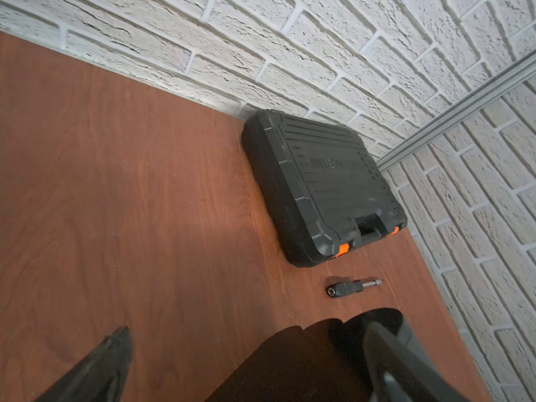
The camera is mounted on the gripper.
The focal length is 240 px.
Suppose you drive the end effector forward by 48 cm. Would you still come up short of the black tool case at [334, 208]? Yes or no?

No.

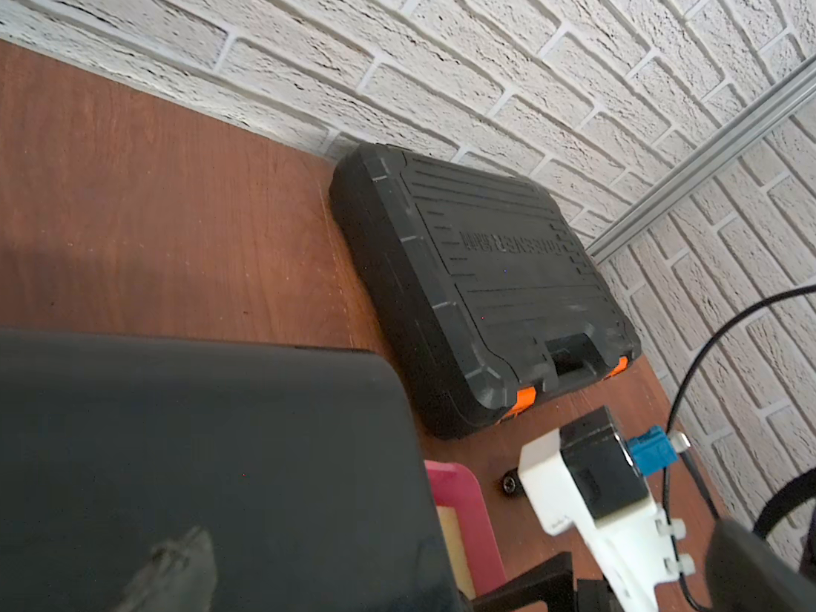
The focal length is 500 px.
Suppose you drive the end effector forward by 17 cm. Would you still come up short of the black tool case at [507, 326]? Yes or no?

Yes.

